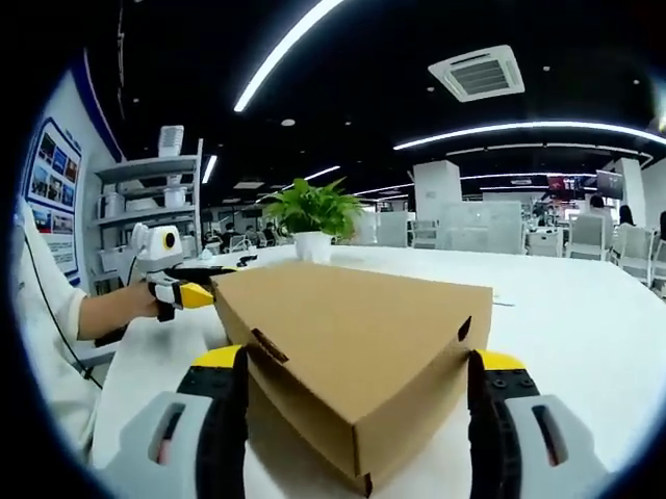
pixel x=284, y=298 or pixel x=385, y=384 farther away - Pixel x=284, y=298
range to pixel x=305, y=411 - 7.3 centimetres
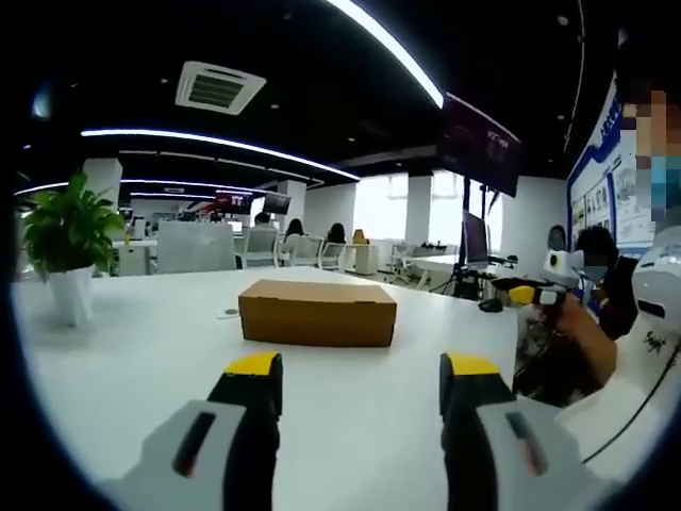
pixel x=205, y=211 or pixel x=258, y=179 farther away - Pixel x=258, y=179
range to pixel x=282, y=298 - 38.5 centimetres
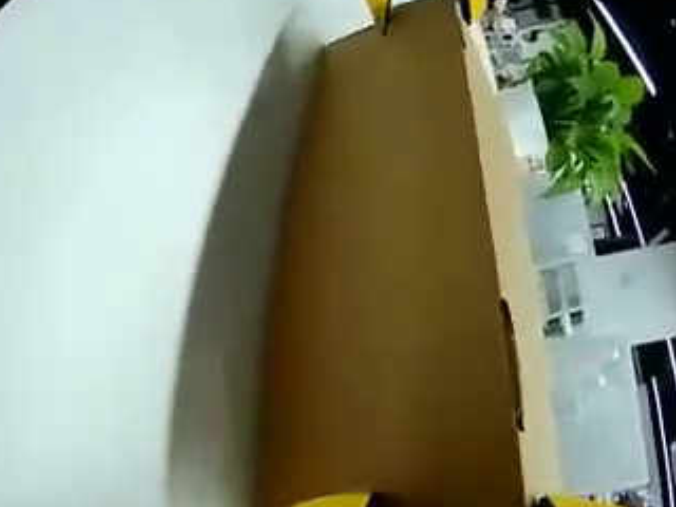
pixel x=358, y=417 or pixel x=203, y=336 farther away - Pixel x=203, y=336
range to pixel x=391, y=412 - 12.6 centimetres
